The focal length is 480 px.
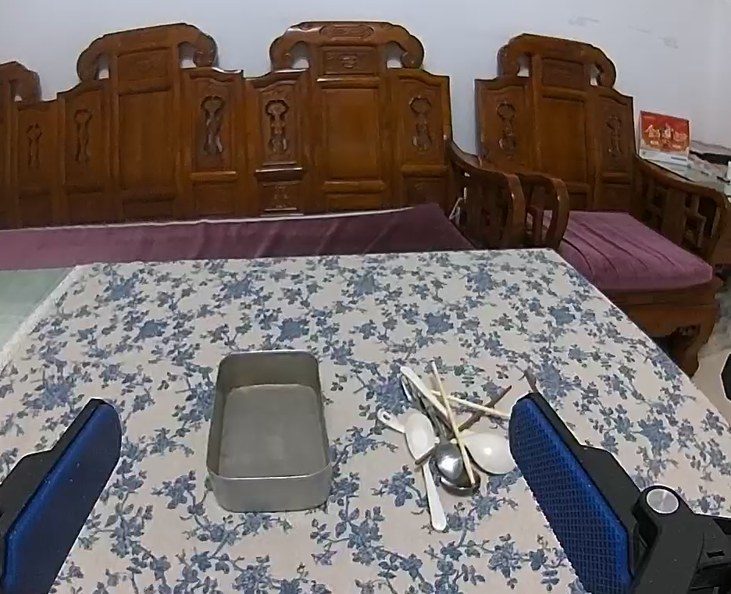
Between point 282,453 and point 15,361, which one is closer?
point 282,453

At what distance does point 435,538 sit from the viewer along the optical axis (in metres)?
0.420

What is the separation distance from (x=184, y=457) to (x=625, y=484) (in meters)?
0.507

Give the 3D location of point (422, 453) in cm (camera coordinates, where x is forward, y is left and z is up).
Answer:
(51.7, -6.5, -17.5)

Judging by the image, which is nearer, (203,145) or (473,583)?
(473,583)

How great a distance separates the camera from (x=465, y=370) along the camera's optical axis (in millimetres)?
664

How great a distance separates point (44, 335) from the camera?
2.214 ft

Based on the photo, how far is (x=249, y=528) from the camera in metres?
0.420

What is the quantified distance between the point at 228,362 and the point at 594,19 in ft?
5.962

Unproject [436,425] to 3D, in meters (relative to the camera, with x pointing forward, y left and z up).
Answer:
(0.561, -0.088, -0.155)

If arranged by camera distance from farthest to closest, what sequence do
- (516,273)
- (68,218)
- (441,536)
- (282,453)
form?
(68,218) > (516,273) > (282,453) > (441,536)

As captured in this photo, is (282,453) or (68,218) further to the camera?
(68,218)

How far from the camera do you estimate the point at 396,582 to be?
1.236 ft

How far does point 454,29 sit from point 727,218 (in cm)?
112.7

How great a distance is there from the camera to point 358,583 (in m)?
0.375

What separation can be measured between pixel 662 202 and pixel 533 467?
71.06 inches

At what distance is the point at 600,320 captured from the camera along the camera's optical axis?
30.90 inches

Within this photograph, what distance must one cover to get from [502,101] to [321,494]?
1.537 metres

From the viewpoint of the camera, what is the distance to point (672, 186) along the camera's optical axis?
1.448 meters

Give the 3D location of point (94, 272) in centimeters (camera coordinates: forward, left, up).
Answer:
(88.4, 55.9, 4.4)

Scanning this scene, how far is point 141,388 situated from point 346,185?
1129mm

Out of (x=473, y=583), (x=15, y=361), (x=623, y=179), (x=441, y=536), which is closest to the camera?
(x=473, y=583)

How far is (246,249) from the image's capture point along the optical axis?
129.3 cm
